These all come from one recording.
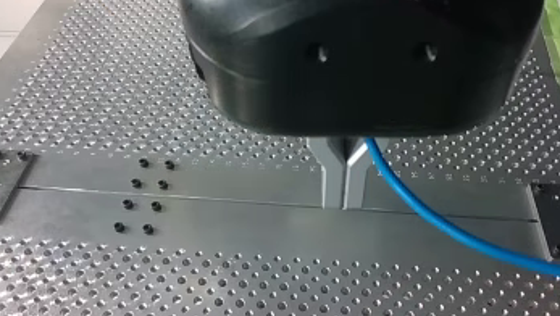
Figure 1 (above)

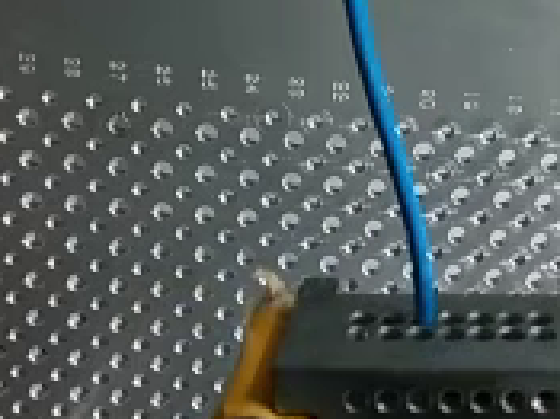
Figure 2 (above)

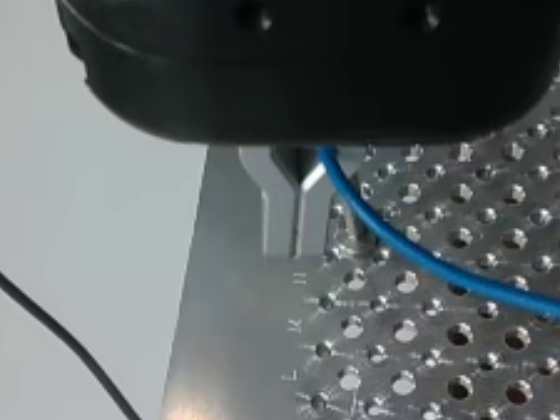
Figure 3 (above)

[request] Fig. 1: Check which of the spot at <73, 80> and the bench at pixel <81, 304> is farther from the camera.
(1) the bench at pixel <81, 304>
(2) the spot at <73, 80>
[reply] (2) the spot at <73, 80>
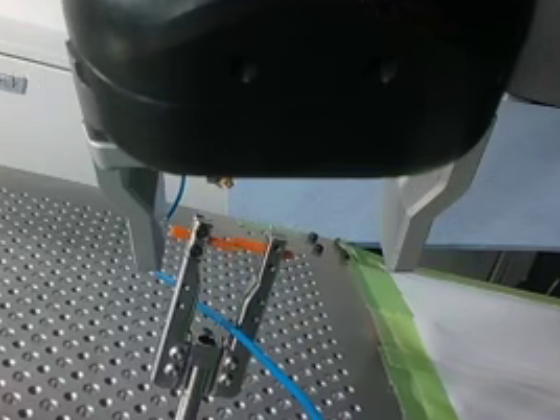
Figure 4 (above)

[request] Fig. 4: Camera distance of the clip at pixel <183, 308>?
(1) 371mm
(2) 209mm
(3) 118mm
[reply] (2) 209mm
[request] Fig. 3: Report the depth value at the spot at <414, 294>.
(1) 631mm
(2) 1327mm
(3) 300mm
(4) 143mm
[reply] (3) 300mm
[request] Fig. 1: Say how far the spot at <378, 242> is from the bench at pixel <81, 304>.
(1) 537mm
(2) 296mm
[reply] (2) 296mm
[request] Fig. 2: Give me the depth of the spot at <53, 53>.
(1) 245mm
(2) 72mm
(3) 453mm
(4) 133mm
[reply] (3) 453mm
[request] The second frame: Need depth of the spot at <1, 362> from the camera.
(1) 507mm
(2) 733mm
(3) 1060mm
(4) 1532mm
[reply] (1) 507mm
